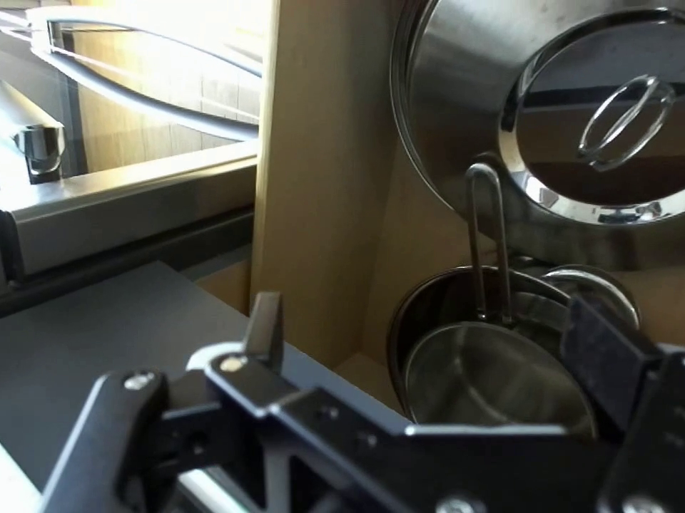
how far away is the drawer wall at x=320, y=179 from the camera in this shot
Use centimeters. (Use not visible if it's out of view.)
Answer:
46.5 centimeters.
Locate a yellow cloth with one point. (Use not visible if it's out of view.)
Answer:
not visible
The spot at x=26, y=288 nearer to the lens than the spot at x=669, y=397?
Answer:
Nope.
From where this photo was taken, how far away is the open silver pot at x=491, y=377 (centimeters)? (Use not visible if it's out of view.)
Answer:
48.5 centimeters.
